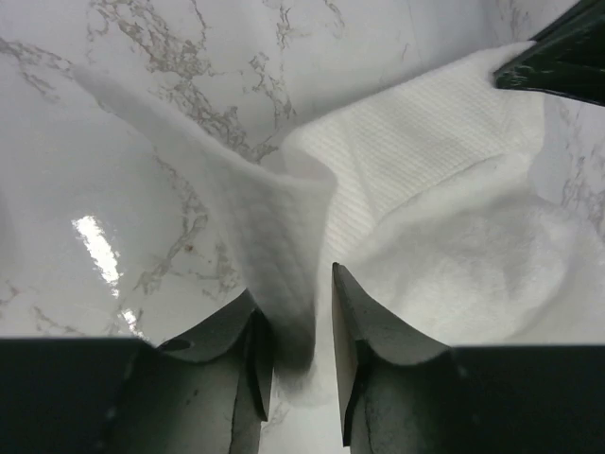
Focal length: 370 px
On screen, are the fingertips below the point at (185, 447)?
No.

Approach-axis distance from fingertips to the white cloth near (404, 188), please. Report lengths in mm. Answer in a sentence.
Along where the gripper points, the separation between its tips and the white cloth near (404, 188) is 96 mm.

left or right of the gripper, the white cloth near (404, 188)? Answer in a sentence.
The white cloth near (404, 188) is positioned to the gripper's right.

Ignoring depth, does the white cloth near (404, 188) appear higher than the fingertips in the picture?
Yes.

